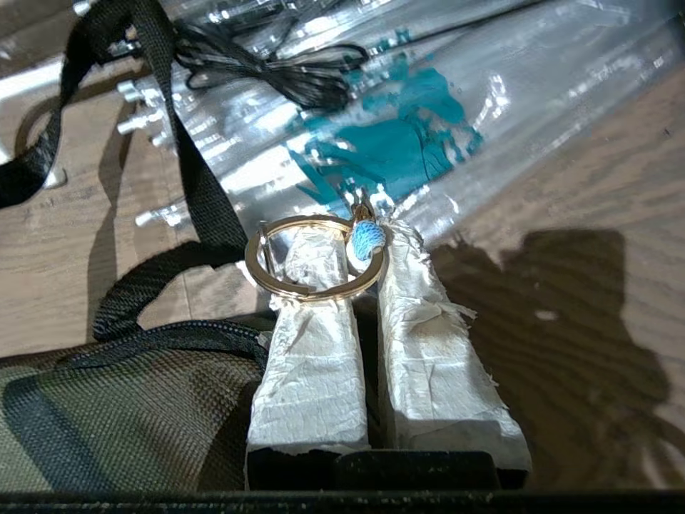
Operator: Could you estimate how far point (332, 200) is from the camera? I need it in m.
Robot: From the viewpoint of this photo, point (332, 200) is 0.283 metres away.
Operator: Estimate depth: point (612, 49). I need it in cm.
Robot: The distance from the camera to point (612, 49) is 25.6 centimetres.
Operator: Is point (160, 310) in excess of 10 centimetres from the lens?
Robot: yes
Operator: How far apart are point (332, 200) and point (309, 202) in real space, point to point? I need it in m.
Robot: Point (309, 202) lies at a distance from point (332, 200) of about 0.015 metres.
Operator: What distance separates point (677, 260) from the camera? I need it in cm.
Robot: The distance between the lens and point (677, 260) is 26.2 centimetres.
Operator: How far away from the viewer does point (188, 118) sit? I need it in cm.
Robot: Looking through the camera, point (188, 118) is about 28.5 centimetres away.
